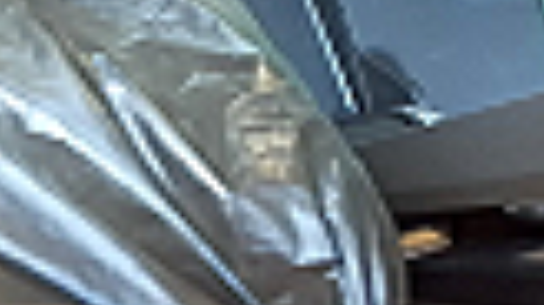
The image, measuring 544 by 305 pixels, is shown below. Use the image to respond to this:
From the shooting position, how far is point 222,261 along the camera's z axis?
123 mm

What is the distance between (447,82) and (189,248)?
481 mm

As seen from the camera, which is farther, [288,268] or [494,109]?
[494,109]

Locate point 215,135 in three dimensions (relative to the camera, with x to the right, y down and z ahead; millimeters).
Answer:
(-13, -4, 135)

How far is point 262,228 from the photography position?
0.126 meters

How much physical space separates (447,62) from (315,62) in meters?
0.123

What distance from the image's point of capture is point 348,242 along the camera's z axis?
0.431ft

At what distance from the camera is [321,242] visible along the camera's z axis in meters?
0.128

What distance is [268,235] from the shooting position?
4.96 inches

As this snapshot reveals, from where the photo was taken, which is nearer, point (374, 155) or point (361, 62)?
point (374, 155)

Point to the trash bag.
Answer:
(36, 122)

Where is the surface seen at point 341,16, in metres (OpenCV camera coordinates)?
(0.061, -0.121, 0.538)

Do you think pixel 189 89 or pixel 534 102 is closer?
pixel 189 89

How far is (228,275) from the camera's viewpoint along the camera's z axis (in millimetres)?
122

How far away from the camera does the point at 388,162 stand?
198 mm

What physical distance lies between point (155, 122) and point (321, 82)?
41.7 cm

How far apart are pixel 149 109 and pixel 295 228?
42 mm

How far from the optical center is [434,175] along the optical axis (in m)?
0.184
